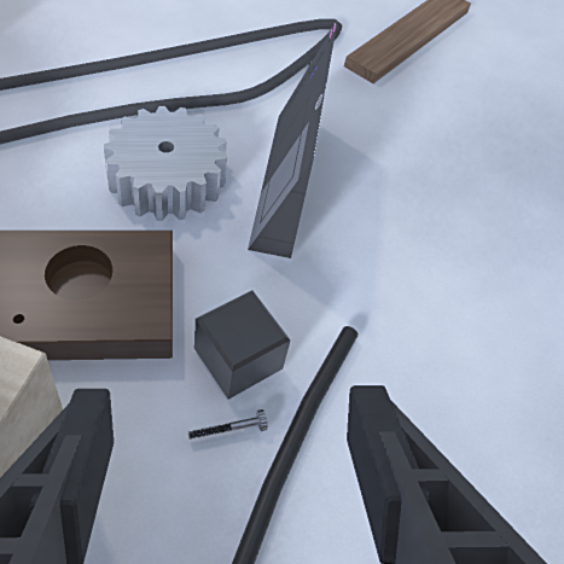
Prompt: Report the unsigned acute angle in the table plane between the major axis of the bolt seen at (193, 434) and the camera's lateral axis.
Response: 16 deg

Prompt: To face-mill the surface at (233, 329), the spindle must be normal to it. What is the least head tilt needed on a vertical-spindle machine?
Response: 0 deg

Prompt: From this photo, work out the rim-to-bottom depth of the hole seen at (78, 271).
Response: 0.010 m

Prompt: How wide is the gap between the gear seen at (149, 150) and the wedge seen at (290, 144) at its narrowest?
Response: 0.017 m

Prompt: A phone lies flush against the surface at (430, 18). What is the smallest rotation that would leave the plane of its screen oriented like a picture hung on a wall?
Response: 90 deg

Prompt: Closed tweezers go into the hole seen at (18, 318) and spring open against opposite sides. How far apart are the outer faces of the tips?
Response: 0.004 m

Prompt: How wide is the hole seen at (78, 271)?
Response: 0.025 m

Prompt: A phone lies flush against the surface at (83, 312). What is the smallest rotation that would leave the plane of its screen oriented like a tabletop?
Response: 0 deg

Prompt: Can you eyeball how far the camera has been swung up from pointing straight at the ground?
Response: 36 deg

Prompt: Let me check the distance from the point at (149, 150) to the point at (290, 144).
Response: 0.060 m

